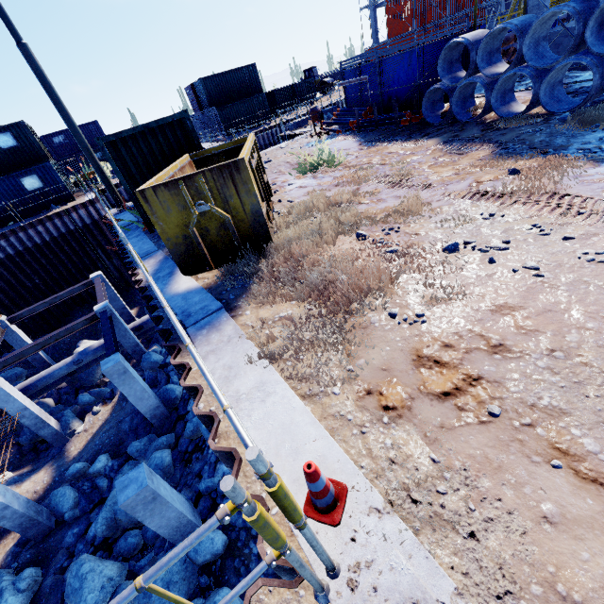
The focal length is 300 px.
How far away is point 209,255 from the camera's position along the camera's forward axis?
5598 mm

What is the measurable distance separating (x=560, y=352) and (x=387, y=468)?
1790 millimetres

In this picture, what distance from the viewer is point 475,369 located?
104 inches

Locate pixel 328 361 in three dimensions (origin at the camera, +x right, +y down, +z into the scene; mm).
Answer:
(282, 628, 3164)

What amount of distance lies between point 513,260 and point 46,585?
46.6 ft

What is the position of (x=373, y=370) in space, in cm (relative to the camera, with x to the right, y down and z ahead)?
(68, 66, 289)

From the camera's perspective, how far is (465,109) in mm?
10141

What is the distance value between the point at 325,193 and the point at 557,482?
22.3ft

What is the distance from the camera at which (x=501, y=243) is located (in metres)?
4.11

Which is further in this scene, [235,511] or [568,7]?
[568,7]

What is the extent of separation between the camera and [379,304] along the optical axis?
3465mm

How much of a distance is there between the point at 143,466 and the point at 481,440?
22.4 ft

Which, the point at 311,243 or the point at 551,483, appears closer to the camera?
the point at 551,483

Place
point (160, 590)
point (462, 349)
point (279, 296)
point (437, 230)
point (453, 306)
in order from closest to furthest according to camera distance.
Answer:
point (160, 590)
point (462, 349)
point (453, 306)
point (279, 296)
point (437, 230)

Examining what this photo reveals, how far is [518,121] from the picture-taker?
8.09 m

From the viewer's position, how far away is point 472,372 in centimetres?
263

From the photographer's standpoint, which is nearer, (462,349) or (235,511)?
(235,511)

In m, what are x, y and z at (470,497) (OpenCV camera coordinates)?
(1.09, 1.26, 1.95)

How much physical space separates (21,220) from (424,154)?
975 inches

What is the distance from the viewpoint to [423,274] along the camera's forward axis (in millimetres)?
3896

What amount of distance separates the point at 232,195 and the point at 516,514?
506 centimetres

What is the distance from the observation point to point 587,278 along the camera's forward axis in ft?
10.3

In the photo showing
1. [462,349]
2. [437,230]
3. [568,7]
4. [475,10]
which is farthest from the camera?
[475,10]
